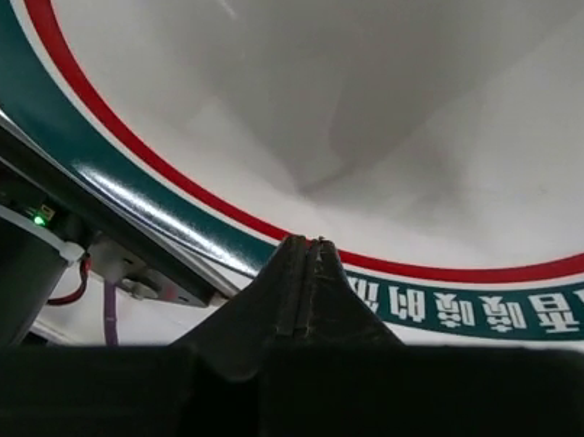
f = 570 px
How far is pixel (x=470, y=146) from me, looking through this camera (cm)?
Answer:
11.6
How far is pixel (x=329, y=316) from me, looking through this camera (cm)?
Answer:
9.3
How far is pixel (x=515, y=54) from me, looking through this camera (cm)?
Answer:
9.1
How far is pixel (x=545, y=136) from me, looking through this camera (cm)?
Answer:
10.4
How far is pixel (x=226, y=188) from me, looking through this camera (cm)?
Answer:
16.9
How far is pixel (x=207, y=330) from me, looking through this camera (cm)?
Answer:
8.8
